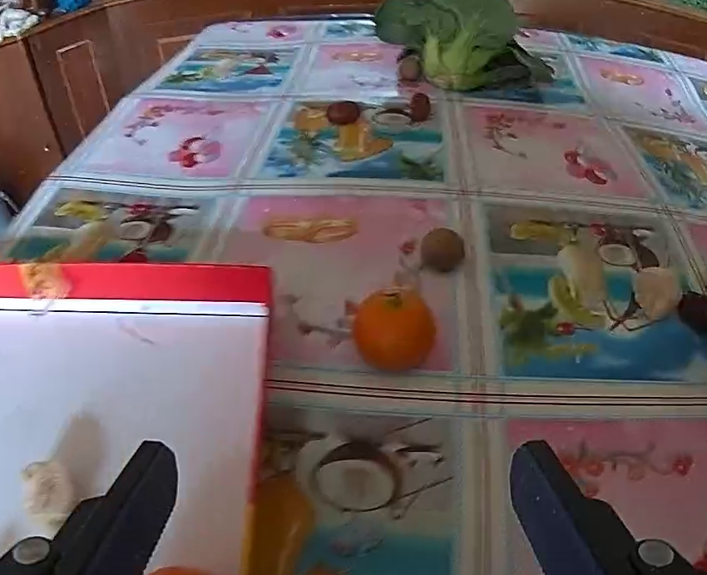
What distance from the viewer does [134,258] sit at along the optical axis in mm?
273

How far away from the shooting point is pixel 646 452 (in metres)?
0.180

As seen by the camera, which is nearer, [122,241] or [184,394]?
[184,394]

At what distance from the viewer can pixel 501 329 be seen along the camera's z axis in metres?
0.232

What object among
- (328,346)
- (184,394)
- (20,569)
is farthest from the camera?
(328,346)

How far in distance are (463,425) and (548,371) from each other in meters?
0.049

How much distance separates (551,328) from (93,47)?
141.7 cm

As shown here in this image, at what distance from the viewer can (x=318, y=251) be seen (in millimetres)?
274

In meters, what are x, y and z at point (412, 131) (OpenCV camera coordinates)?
(0.044, -0.117, 0.373)

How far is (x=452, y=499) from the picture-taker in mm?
173

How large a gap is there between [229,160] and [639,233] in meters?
0.278

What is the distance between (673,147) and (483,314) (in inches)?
11.20

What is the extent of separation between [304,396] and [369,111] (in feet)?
0.895

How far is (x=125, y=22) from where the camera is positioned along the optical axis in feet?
3.793

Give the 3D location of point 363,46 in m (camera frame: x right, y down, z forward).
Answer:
(0.011, -0.263, 0.515)

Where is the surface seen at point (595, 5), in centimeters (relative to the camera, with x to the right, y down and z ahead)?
(60.9, -71.8, 104.8)

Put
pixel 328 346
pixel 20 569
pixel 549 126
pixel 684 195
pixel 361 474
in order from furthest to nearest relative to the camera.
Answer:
1. pixel 549 126
2. pixel 684 195
3. pixel 328 346
4. pixel 361 474
5. pixel 20 569

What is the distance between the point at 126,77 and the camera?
128.4 cm

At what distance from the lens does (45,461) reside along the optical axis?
157 mm

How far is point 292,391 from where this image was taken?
20.9 cm

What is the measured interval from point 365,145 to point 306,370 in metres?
0.197

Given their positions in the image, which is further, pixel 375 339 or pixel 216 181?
pixel 216 181

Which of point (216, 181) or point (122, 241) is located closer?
point (122, 241)
